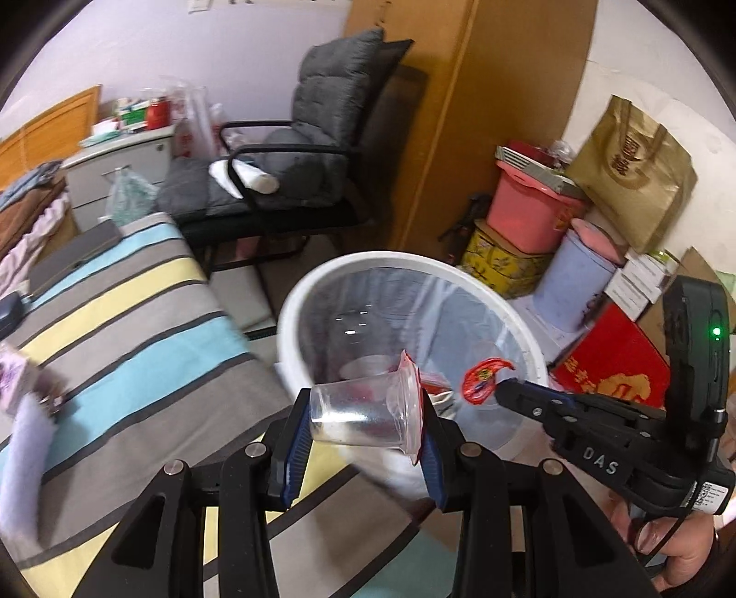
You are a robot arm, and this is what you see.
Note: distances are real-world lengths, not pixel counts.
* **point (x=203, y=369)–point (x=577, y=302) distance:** 83 centimeters
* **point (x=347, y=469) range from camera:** 15 centimeters
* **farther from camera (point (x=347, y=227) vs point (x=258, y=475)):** point (x=347, y=227)
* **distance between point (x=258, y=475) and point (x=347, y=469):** 9 centimeters
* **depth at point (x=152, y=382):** 15 centimeters
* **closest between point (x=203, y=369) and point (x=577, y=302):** point (x=203, y=369)
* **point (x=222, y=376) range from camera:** 17 centimeters
